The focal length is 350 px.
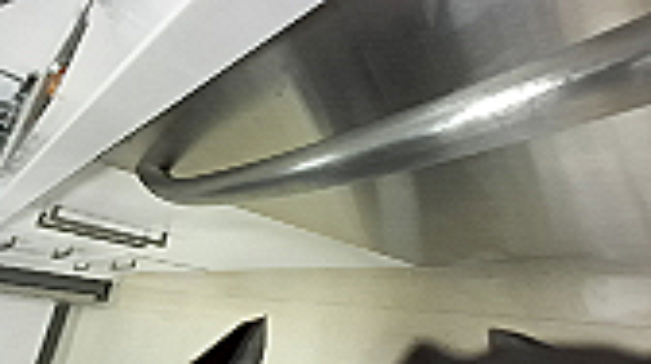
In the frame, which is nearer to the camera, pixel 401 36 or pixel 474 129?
pixel 474 129

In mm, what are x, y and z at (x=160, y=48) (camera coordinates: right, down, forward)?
(-83, -68, 177)

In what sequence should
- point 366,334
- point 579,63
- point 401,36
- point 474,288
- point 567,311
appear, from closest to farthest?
point 579,63 → point 401,36 → point 567,311 → point 474,288 → point 366,334

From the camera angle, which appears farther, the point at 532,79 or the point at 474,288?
the point at 474,288

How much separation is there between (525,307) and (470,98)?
0.808 m

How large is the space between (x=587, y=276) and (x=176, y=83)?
33.30 inches

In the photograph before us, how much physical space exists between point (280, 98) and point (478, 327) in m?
0.809

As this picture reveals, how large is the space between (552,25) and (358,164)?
0.109 m

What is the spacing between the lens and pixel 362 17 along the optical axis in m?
0.163

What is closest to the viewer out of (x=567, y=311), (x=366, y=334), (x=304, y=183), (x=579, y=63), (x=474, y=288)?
(x=579, y=63)

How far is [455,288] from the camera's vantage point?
879mm

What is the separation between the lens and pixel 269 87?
213mm

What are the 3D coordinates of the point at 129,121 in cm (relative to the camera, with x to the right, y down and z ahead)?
(-14.3, -4.5, 25.8)

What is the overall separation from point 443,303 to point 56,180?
0.835 m

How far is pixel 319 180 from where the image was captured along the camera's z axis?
191mm

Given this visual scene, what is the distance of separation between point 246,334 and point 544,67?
0.132m

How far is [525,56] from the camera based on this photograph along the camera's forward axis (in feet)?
0.570

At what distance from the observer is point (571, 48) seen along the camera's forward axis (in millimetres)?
123

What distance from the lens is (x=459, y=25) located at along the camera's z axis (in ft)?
0.540

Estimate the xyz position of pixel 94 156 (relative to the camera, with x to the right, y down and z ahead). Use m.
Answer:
(-0.217, -0.024, 0.332)

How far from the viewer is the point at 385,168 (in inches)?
6.52

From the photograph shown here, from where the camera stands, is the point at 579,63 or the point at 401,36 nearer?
the point at 579,63

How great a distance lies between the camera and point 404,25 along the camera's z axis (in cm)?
16.7
